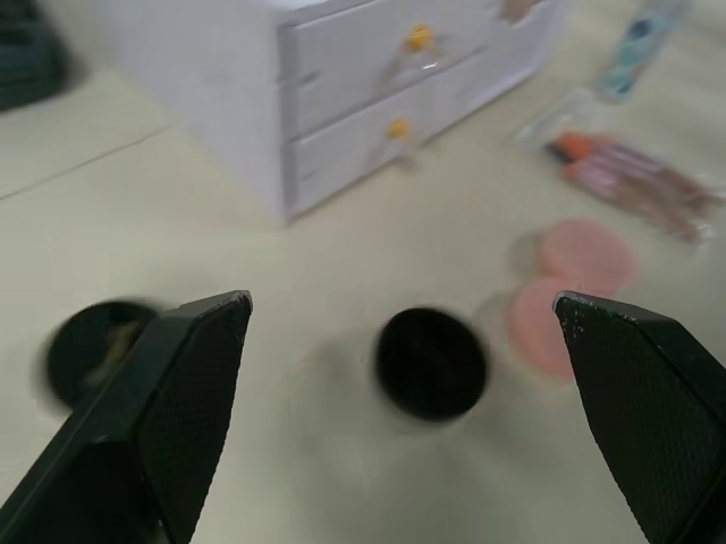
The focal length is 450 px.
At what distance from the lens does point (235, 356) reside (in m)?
0.089

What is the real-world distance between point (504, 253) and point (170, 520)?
0.242 metres

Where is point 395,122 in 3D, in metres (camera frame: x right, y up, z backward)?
(0.019, 0.086, -0.262)

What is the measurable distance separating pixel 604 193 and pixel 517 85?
134 millimetres

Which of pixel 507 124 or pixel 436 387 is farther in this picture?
pixel 507 124

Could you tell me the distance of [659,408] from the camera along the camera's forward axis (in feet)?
0.217

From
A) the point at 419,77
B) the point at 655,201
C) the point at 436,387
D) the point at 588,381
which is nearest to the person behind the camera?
the point at 588,381

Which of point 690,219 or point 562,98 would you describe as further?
point 562,98

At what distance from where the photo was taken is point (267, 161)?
0.736 ft

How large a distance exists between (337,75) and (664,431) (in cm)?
18.8

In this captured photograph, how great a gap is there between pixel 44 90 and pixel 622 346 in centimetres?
36.9

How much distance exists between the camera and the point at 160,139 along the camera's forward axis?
11.80 inches

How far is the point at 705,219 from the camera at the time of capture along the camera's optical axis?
1.013ft

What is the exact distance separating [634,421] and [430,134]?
0.262 m

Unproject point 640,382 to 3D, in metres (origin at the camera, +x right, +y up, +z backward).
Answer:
(0.045, -0.018, -0.071)

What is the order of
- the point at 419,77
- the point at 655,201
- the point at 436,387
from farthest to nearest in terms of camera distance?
the point at 655,201, the point at 419,77, the point at 436,387

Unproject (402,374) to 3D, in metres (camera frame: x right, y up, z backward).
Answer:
(0.017, -0.045, -0.191)

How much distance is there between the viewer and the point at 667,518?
0.210 feet

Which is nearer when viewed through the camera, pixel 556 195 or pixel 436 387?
pixel 436 387

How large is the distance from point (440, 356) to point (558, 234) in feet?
0.427

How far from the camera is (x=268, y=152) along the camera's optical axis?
21.9cm

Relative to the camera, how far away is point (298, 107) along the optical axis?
7.87 inches

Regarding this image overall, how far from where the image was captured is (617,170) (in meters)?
0.326
